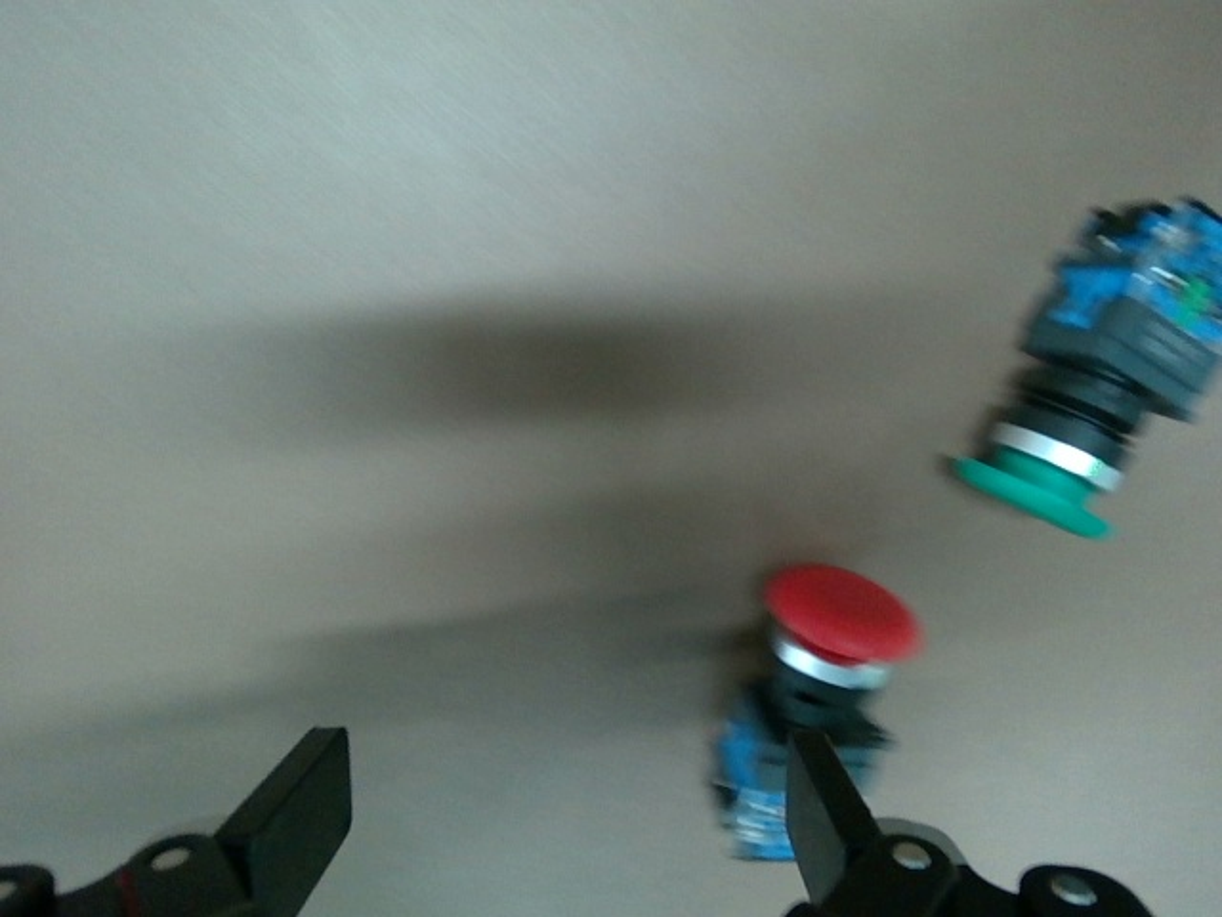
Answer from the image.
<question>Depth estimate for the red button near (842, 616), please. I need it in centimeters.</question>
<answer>19.0cm</answer>
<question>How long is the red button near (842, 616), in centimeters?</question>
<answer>3.9cm</answer>
